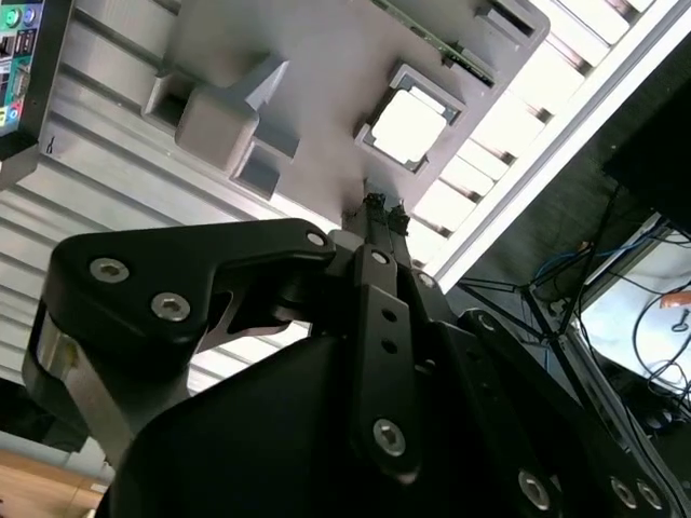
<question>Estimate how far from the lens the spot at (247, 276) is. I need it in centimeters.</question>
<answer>9.9 centimeters</answer>
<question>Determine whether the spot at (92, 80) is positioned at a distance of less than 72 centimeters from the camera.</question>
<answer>Yes</answer>
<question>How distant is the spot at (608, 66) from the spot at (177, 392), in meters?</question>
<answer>0.353 meters</answer>
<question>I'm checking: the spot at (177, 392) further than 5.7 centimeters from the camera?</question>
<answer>Yes</answer>
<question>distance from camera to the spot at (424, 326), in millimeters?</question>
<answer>106 millimeters</answer>
